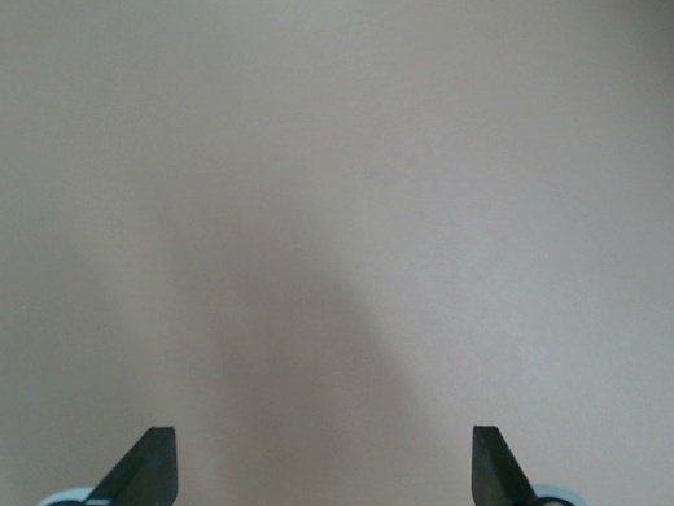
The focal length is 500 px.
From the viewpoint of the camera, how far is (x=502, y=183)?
0.372 meters

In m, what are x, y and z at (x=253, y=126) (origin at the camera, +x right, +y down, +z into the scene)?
(-0.067, -0.101, 0.403)

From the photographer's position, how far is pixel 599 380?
0.349 metres

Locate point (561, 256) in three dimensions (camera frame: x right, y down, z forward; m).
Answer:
(0.165, 0.002, 0.361)

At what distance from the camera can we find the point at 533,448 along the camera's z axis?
1.153 feet

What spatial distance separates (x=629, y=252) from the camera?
1.164 ft

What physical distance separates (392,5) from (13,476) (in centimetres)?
47.6

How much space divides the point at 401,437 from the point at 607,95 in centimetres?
29.8

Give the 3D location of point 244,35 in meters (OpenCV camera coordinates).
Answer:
(-0.076, -0.179, 0.412)

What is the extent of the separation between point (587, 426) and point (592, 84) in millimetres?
251

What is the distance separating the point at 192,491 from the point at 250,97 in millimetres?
307

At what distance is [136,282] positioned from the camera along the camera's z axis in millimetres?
404

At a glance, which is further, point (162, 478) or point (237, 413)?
point (237, 413)

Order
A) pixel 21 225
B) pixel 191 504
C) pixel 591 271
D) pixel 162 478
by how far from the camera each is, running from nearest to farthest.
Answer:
1. pixel 162 478
2. pixel 591 271
3. pixel 191 504
4. pixel 21 225

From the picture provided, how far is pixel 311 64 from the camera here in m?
0.402

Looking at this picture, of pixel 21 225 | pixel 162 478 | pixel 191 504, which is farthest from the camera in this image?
pixel 21 225

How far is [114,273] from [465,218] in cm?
27.9

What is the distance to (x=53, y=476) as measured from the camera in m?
0.398

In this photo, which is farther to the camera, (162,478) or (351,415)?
(351,415)

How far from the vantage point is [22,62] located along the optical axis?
437mm

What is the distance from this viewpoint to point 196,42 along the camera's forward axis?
1.368ft

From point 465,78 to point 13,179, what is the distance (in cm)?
38.1

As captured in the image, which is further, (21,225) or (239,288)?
(21,225)
